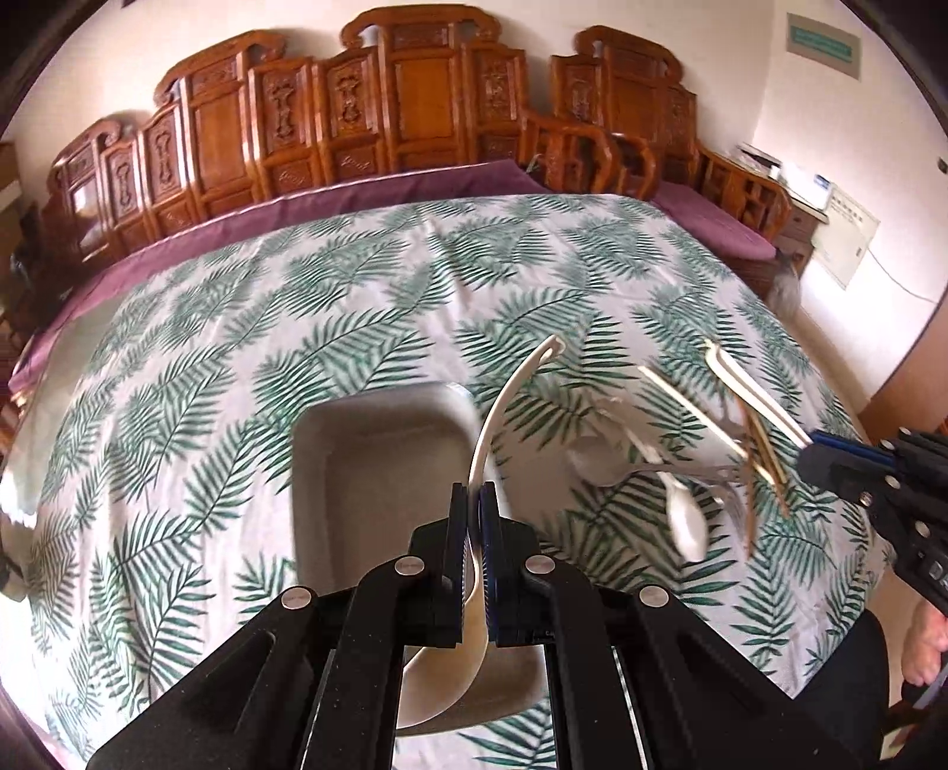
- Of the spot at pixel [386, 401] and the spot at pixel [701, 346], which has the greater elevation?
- the spot at pixel [386, 401]
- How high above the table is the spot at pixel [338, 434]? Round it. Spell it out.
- two centimetres
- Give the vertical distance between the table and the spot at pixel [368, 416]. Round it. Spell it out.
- three centimetres
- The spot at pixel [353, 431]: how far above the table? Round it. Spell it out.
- two centimetres
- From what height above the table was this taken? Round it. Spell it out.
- twenty-four centimetres
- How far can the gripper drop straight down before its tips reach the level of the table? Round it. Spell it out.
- twelve centimetres
